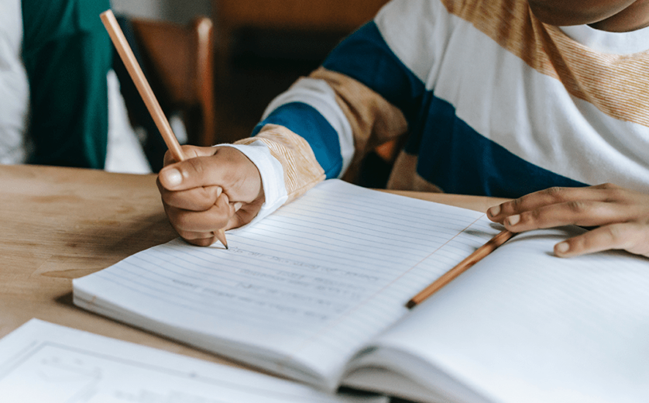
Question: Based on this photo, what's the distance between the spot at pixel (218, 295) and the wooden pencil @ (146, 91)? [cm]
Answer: approximately 13.4 cm

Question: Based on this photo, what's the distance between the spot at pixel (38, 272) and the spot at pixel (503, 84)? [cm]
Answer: approximately 42.4 cm

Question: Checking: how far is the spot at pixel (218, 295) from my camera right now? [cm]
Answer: approximately 38.5 cm

